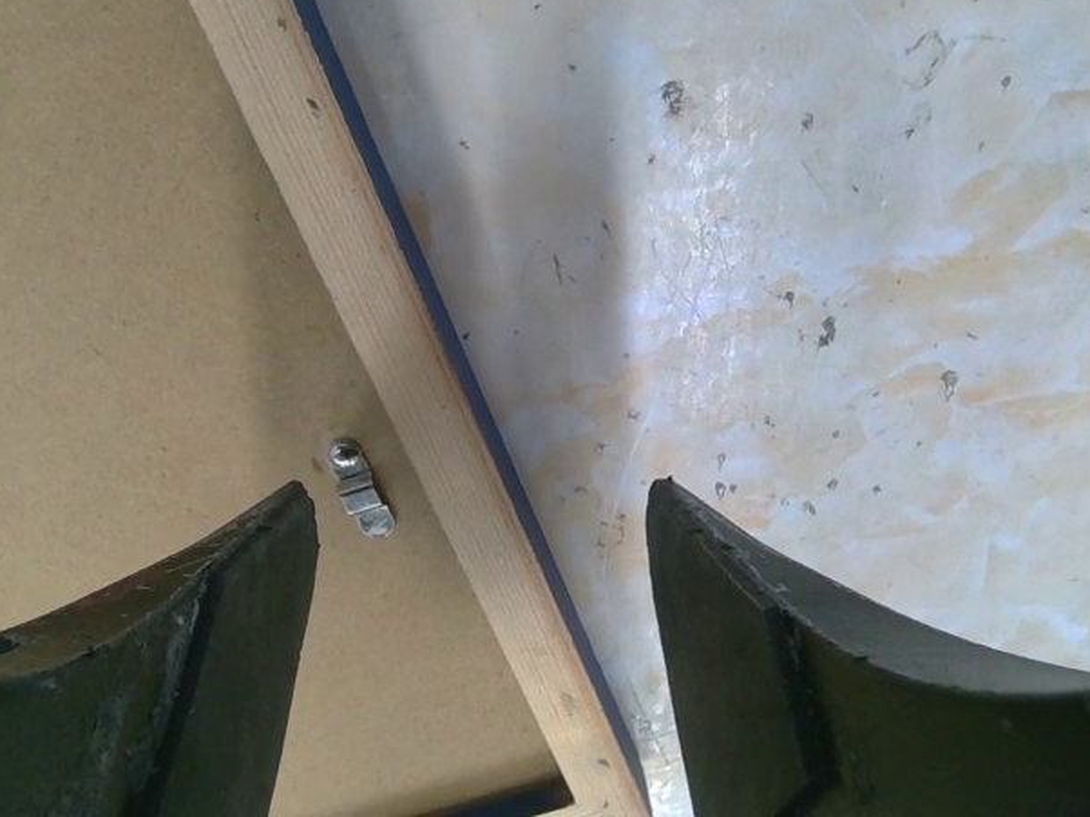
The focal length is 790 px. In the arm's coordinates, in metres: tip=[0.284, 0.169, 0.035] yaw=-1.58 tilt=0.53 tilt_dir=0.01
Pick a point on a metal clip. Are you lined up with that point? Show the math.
Metal clip: at (364, 508)
Going straight down, the gripper lands at: (482, 478)
Offset right in the image ~ -0.024 m
Offset up in the image ~ -0.008 m
Image right, in the arm's axes = (cos(yaw), sin(yaw)) = (cos(-1.58), sin(-1.58)) = (-0.009, -1.000)
Image up, in the arm's axes = (-sin(yaw), cos(yaw)) = (1.000, -0.009)
Move = offset right * image right + offset up * image up = -0.024 * (-0.009, -1.000) + (-0.008) * (1.000, -0.009) = (-0.008, 0.024) m
New position = tip + move = (0.284, 0.169) + (-0.008, 0.024) = (0.276, 0.193) m
Distance to move = sqrt((-0.008)**2 + 0.024**2) = 0.025 m
Lined up (within 0.02 m)? 0.025 >= 0.02, so no
